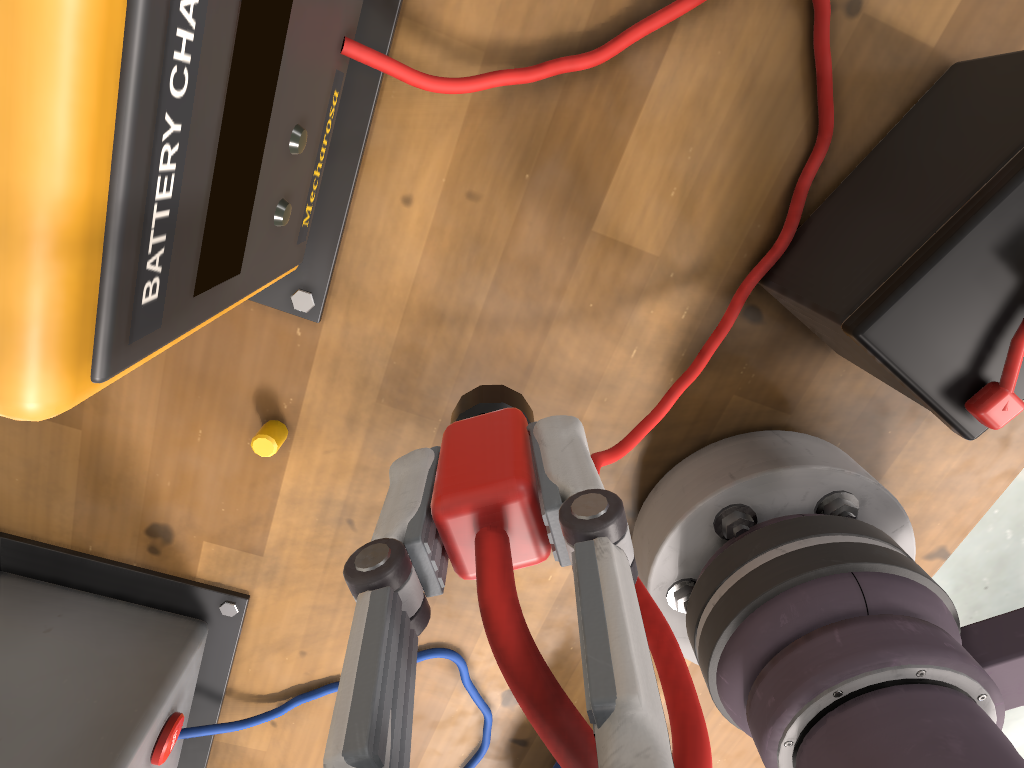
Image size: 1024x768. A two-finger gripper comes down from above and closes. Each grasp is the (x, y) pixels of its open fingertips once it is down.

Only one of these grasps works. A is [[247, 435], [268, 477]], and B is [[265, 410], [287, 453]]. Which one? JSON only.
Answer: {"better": "B", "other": "slips"}

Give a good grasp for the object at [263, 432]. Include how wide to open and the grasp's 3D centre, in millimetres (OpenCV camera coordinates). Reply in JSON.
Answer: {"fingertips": [[246, 414], [300, 449]], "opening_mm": 38, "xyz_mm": [-149, 30, 353]}

